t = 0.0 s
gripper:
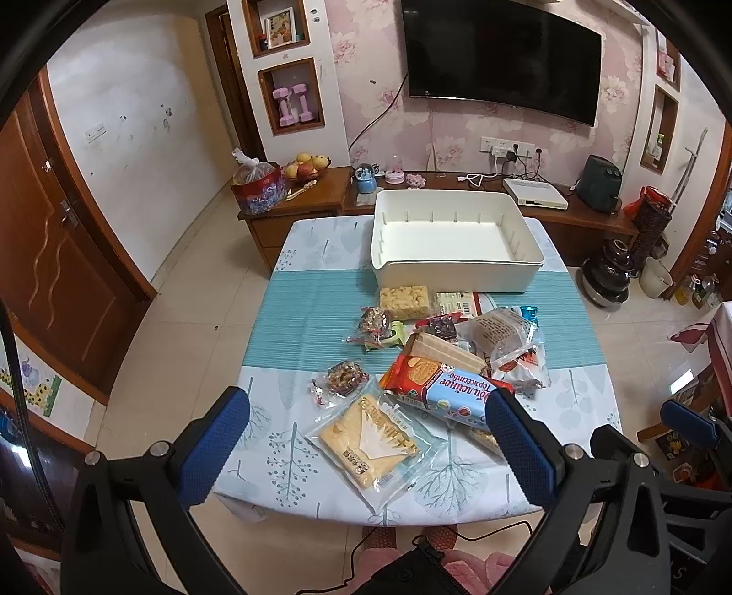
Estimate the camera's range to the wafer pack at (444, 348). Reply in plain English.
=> The camera is 15.2 inches from the wafer pack at (444, 348).
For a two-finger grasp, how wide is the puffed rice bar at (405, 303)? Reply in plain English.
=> Somewhere near 2.2 inches.
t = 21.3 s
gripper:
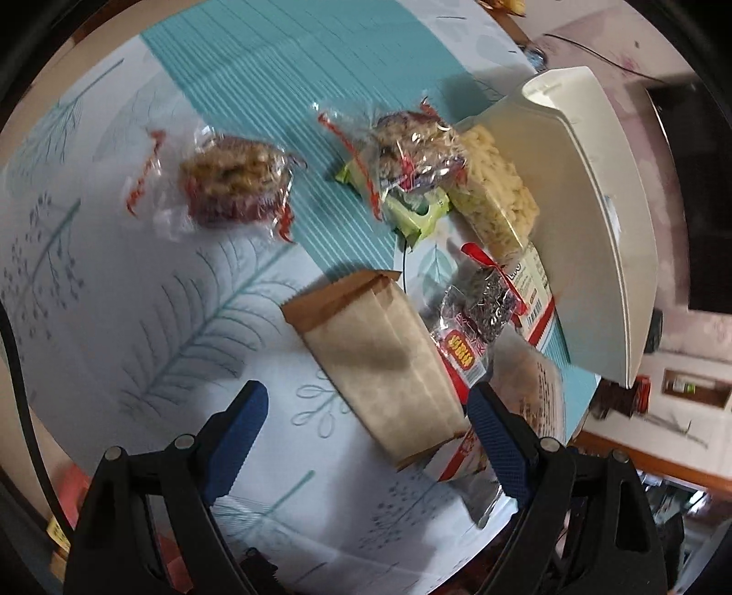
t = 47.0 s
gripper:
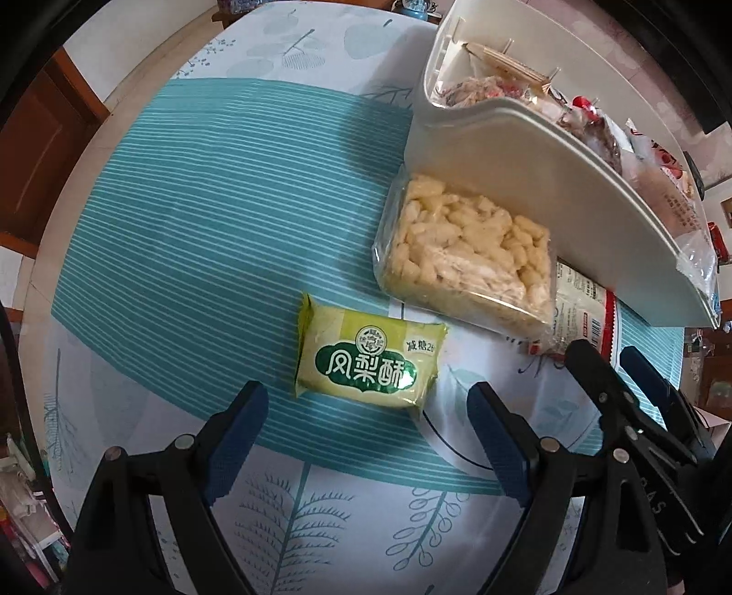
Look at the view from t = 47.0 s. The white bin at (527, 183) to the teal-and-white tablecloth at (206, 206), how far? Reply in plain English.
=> Looks like 6.6 inches.
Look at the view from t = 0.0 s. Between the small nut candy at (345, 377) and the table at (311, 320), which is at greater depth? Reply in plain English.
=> It's the table.
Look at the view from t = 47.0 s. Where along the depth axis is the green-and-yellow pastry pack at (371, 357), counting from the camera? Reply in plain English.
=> The depth is 4.8 inches.
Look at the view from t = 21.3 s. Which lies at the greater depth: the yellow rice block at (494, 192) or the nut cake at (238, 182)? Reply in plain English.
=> The yellow rice block sits farther back.
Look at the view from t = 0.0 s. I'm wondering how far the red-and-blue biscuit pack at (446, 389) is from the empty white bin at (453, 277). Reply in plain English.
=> Estimated: 8.2 inches.
